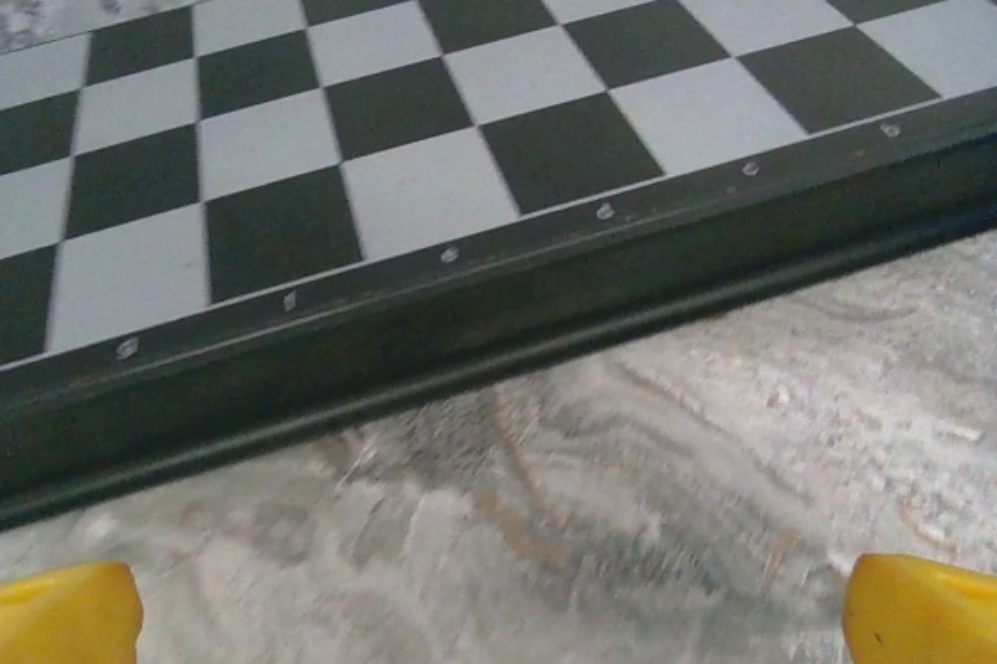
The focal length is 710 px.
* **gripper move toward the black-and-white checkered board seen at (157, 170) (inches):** left by 3.8, up by 1.0 and forward by 5.4
